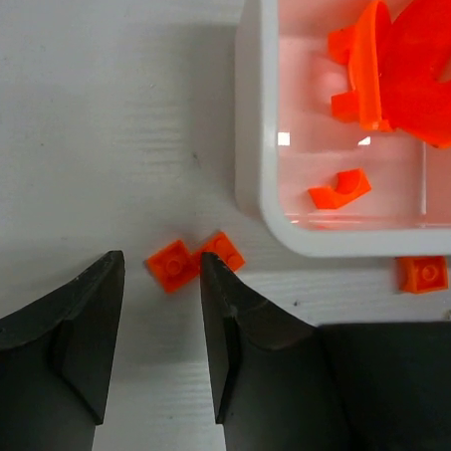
- If the image were flipped top-to-bottom, would the small orange brick at [172, 266] lie to the right or left of the orange lego at [422, 274]?
= left
- The arm nudges the small orange brick at [172, 266] directly toward the orange lego at [422, 274]. In which image direction does the small orange brick at [172, 266] move, left or right?
= right
